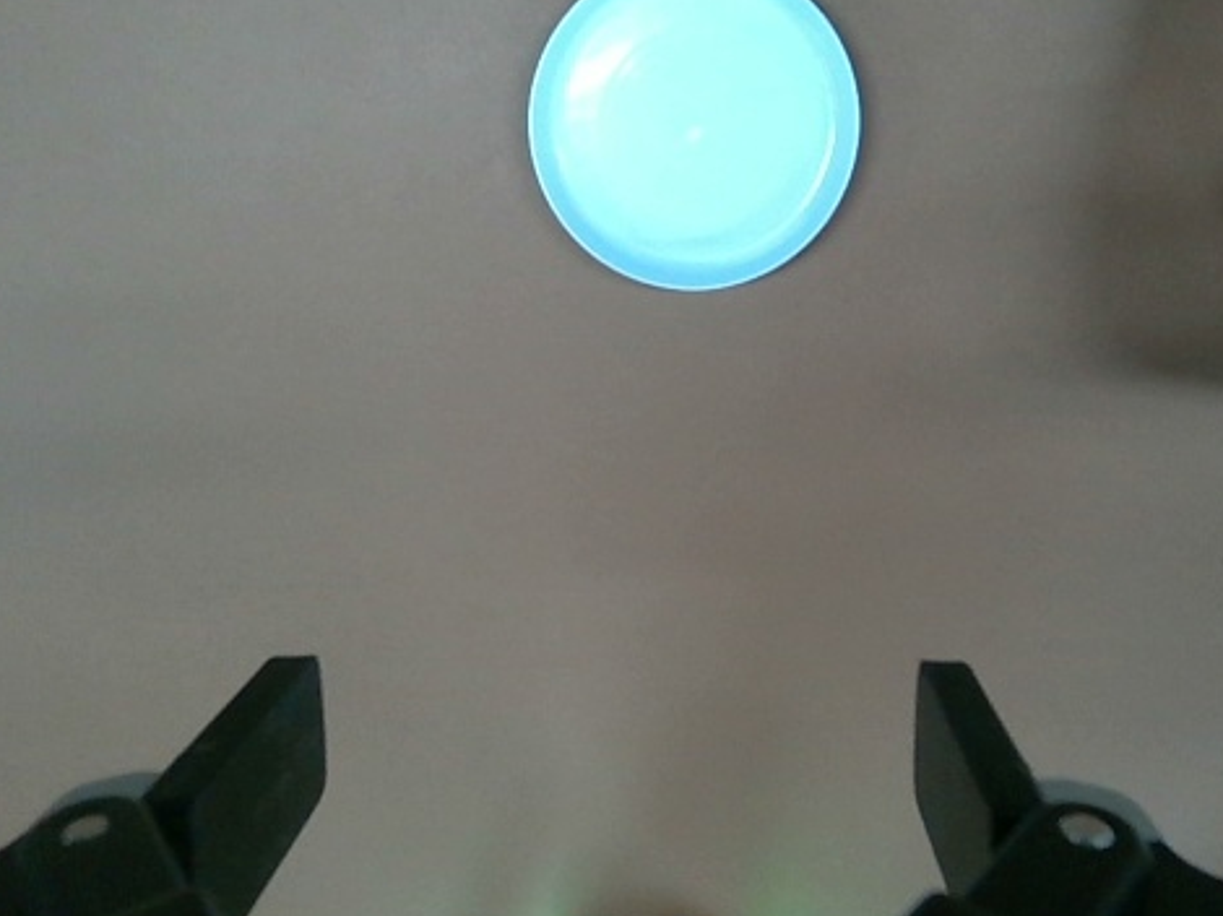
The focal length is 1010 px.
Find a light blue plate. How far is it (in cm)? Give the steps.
Position in the image: (693, 97)
Edges: (529, 122), (860, 122)
Apparent span = 860 - 529 = 331 px
Real span ≈ 18.7 cm
Depth = focal length × real span / apparent span = 1010 × 18.7 / 331 = 57.1 cm
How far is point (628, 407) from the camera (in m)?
0.624
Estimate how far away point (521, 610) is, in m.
0.661
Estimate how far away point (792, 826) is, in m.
0.679
